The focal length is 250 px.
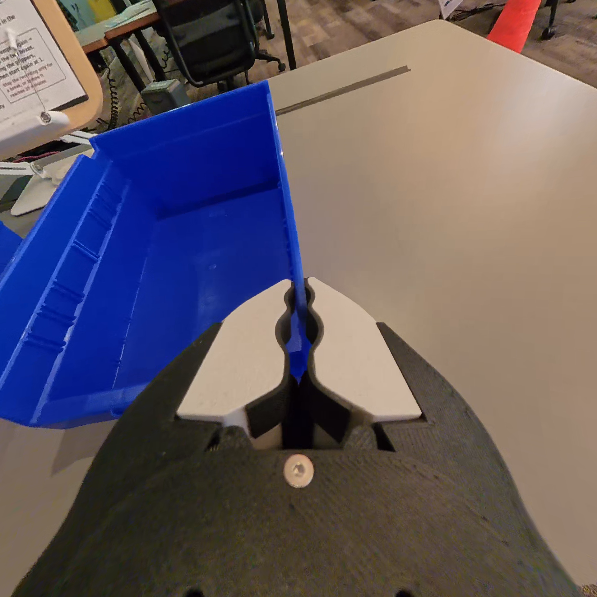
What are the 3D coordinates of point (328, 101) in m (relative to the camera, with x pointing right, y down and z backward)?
(0.051, -0.332, -0.422)

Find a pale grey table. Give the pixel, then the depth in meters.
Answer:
(452, 226), 0.242 meters

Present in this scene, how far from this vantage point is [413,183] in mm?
283

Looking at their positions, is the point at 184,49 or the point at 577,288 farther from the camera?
the point at 184,49

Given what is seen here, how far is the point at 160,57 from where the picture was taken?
2829 millimetres

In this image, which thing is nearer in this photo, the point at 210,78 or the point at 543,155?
the point at 543,155

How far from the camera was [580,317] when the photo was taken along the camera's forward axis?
178 mm

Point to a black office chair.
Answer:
(219, 42)

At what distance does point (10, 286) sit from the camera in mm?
181

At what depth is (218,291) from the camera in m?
0.26

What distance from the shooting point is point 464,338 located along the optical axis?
18.9 cm

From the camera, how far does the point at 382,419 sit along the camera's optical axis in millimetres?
64

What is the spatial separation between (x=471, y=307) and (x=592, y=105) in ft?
1.01

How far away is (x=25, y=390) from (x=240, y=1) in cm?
223.2

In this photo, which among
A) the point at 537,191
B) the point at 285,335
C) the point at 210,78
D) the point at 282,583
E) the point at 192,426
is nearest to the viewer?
the point at 282,583

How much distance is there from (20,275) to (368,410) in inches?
10.36

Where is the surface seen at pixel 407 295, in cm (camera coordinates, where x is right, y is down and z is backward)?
(9.4, -0.3, -21.6)

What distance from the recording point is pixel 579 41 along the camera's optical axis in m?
1.61

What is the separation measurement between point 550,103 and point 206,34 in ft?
6.71
